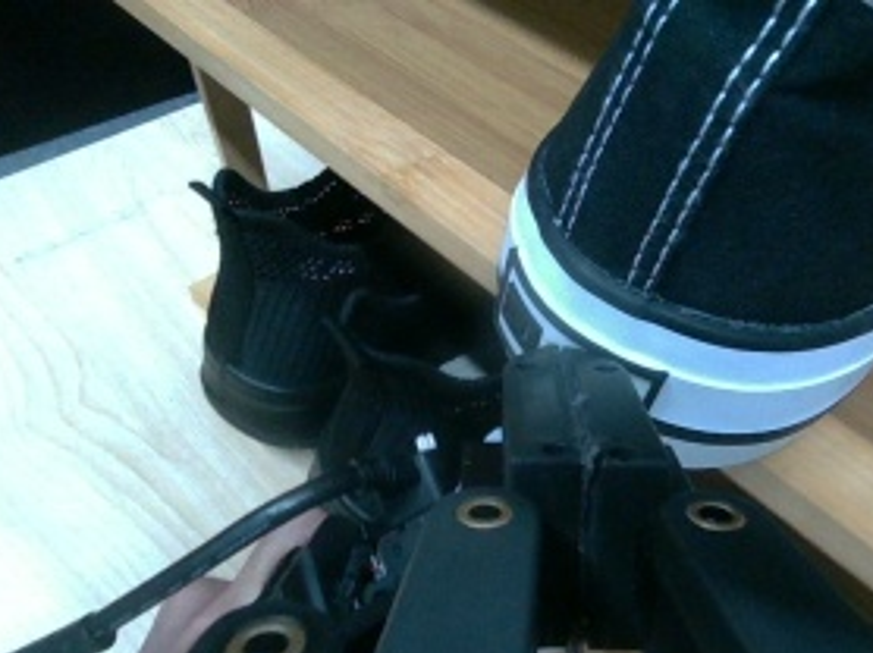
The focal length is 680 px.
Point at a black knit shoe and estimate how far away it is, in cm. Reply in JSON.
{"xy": [299, 230], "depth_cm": 25.0}
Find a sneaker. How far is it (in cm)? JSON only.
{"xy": [799, 145], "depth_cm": 9.3}
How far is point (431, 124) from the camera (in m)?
0.185
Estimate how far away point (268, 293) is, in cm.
26.4
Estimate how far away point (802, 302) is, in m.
0.107
